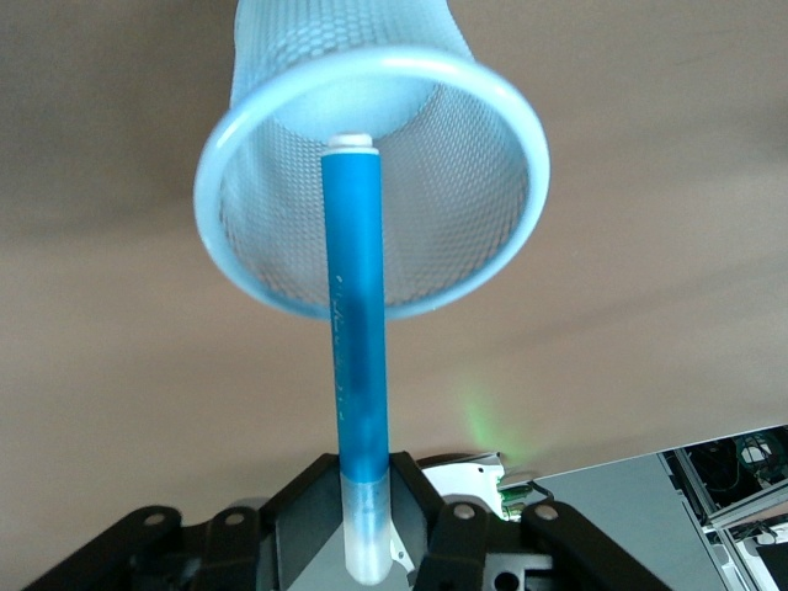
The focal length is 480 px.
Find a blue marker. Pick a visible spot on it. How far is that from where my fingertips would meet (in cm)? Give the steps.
Where the fingertips would meet: pixel (365, 471), depth ≈ 16.4 cm
Blue marker: pixel (351, 160), depth ≈ 11.3 cm
Ahead = object depth - fingertip depth = 11.3 - 16.4 = -5.1 cm
Right of the fingertips ≈ 0.0 cm
Down from the fingertips ≈ -9.2 cm
Total distance = √(ahead² + right² + down²) = √((-5.1)² + 0.0² + (-9.2)²) = 10.5 cm
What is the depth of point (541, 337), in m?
0.398
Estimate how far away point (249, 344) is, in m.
0.330
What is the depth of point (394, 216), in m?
0.180
